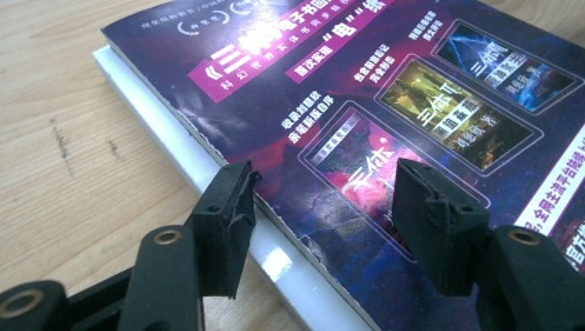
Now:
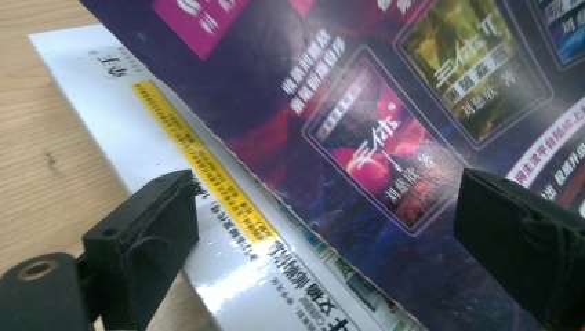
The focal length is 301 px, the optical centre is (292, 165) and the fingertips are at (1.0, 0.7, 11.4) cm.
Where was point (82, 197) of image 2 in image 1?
[141, 176]
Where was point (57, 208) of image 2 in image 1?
[122, 186]
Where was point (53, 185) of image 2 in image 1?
[117, 167]
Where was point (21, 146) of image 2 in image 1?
[89, 137]
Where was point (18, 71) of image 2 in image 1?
[79, 74]
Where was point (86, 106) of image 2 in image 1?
[140, 101]
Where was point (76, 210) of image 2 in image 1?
[138, 187]
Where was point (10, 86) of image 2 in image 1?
[74, 88]
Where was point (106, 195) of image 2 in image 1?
[161, 173]
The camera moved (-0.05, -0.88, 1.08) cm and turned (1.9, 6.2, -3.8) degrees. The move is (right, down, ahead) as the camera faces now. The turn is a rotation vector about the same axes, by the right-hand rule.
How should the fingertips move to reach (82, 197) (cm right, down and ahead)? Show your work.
In image 1: (141, 176)
Lens distortion: small
With the camera's turn undone = (141, 176) rotated by (-1.9, -6.2, 3.8) degrees = (97, 175)
Shift in y = 175 - 197 = -22 px
Pixels from centre = 175 - 165 = 10 px
Depth = (focal length * move down - pixels from centre * move ahead) / shift = (301 * (-0.88) - 10 * 1.08) / (-22) = (-264.88 - 10.8) / (-22) = -275.68 / (-22) = 12.5 cm
Right of the camera ~ -8.9 cm
Down from the camera ~ 1.4 cm
From the fingertips = (right, down, depth) - fingertips = (-8.9, 1.4, 12.5) - (1.0, 0.7, 11.4) = (-9.9, 0.7, 1.1) cm
If I closed now, would that point be between the fingertips? no
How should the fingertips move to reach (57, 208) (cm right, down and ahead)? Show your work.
In image 1: (122, 186)
Lens distortion: small
With the camera's turn undone = (122, 186) rotated by (-1.9, -6.2, 3.8) degrees = (74, 185)
Shift in y = 185 - 208 = -23 px
Pixels from centre = 185 - 165 = 20 px
Depth = (focal length * move down - pixels from centre * move ahead) / shift = (301 * (-0.88) - 20 * 1.08) / (-23) = (-264.88 - 21.6) / (-23) = -286.48 / (-23) = 12.5 cm
Right of the camera = (x - centre x) * depth / focal length = (57 - 292) * 12.5 / 301 = -9.8 cm
Down from the camera = (y - centre y) * depth / focal length = (208 - 165) * 12.5 / 301 = 1.8 cm
From the fingertips = (right, down, depth) - fingertips = (-9.8, 1.8, 12.5) - (1.0, 0.7, 11.4) = (-10.8, 1.1, 1.1) cm
If I closed now, would that point be between the fingertips? no
